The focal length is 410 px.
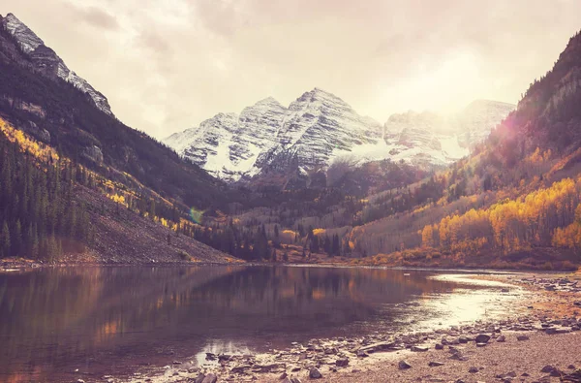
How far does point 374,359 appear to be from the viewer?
25.1m

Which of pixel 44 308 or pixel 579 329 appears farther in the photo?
pixel 44 308

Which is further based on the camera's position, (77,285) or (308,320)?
(77,285)

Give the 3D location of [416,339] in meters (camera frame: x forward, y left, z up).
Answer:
(31.06, -9.56, -11.21)

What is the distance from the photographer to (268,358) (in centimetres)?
2655

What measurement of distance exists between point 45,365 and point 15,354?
11.8 feet

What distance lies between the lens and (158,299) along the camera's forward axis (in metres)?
55.0

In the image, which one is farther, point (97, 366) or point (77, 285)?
point (77, 285)

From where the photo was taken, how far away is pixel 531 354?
2394 centimetres

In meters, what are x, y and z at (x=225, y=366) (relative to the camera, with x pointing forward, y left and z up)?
(24.48, 3.90, -10.40)

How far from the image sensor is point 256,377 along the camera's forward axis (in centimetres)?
2167

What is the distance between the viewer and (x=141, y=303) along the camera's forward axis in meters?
50.8

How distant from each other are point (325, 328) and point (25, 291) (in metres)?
42.6

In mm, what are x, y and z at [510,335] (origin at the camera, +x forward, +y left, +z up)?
(31188, -16742, -10891)

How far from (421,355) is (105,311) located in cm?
3260

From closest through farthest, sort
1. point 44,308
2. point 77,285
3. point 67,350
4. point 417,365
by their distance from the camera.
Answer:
point 417,365, point 67,350, point 44,308, point 77,285

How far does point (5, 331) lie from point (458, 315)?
4178 centimetres

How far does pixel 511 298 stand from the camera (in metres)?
59.2

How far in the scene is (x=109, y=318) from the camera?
3925 centimetres

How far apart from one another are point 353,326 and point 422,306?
16.7 metres

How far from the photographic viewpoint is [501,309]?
155 ft

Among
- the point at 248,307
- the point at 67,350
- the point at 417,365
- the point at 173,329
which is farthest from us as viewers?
the point at 248,307

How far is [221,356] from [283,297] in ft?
122
